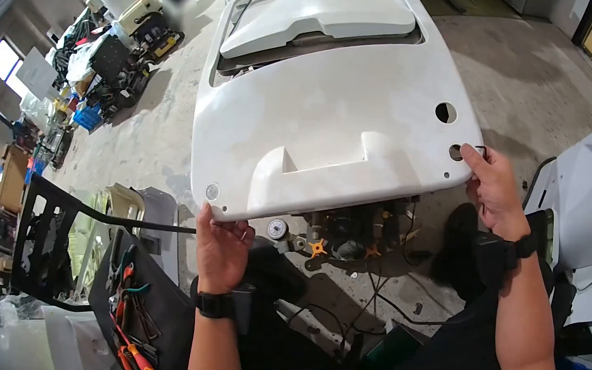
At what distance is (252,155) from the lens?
1.127 ft

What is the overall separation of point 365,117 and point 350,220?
42.9cm

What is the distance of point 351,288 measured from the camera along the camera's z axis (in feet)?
2.593

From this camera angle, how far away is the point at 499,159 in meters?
0.241

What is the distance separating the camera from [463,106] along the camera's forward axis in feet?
0.880

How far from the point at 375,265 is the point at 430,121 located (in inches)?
23.23

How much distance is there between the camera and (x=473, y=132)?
0.860 ft

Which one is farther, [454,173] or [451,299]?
[451,299]

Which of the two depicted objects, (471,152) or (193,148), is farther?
(193,148)

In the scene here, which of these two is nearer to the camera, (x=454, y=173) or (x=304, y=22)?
(x=454, y=173)

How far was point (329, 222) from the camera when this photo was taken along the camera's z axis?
75.5cm

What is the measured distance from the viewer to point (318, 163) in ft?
1.035

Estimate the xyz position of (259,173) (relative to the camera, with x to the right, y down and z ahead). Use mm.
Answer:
(-47, -14, 327)

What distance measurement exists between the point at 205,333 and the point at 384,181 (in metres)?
0.312

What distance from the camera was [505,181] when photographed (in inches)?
8.80

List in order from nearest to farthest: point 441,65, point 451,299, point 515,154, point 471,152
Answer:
point 471,152
point 441,65
point 451,299
point 515,154

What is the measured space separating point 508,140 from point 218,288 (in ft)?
3.685

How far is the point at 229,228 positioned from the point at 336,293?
56.3 cm

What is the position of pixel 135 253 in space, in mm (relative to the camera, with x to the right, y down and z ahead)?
(-437, 173, 560)

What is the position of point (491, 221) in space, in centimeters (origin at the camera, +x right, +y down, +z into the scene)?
(24.6, 4.6, 25.0)

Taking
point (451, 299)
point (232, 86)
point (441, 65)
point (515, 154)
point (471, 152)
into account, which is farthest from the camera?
point (515, 154)

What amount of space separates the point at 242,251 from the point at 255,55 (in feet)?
1.128

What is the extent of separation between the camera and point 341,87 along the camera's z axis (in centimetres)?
31.5
